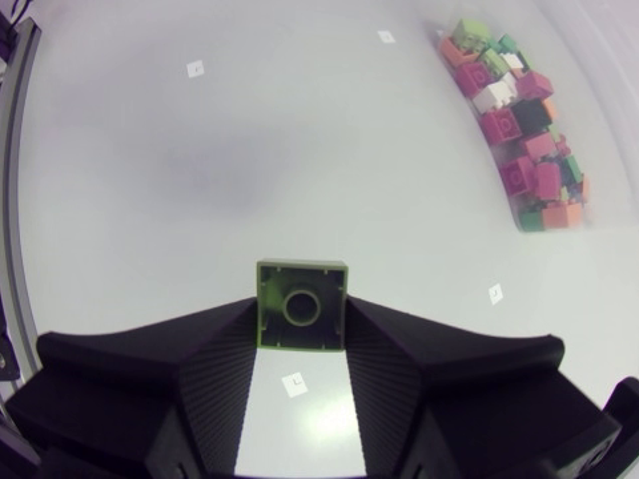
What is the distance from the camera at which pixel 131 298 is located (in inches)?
7.85

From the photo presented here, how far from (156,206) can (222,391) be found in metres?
0.190

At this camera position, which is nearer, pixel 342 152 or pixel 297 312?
pixel 297 312

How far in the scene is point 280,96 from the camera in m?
0.237

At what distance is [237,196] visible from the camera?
22.2 cm

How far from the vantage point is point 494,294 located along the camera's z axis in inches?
9.73

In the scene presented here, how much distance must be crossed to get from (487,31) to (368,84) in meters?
0.128

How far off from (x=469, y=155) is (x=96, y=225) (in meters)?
0.341

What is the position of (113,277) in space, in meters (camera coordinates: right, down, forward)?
(-0.162, 0.032, 0.199)

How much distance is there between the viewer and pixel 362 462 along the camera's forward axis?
0.211 m

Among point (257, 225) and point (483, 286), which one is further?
point (483, 286)

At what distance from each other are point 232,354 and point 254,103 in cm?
21.9

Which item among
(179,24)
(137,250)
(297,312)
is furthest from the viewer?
(179,24)

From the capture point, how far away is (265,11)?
24.7 cm

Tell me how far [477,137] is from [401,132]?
89mm

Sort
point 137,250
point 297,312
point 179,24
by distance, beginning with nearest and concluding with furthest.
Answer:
point 297,312 → point 137,250 → point 179,24

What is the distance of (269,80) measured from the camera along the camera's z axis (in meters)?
0.237

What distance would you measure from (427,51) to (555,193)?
7.90 inches

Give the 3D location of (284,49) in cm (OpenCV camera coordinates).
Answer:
(-3.2, -17.8, 24.4)

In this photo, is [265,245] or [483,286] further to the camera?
[483,286]

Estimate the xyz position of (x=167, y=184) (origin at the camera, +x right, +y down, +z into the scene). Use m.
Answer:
(-0.120, -0.043, 0.214)

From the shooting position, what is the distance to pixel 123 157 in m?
0.210

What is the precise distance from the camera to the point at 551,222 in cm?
20.9
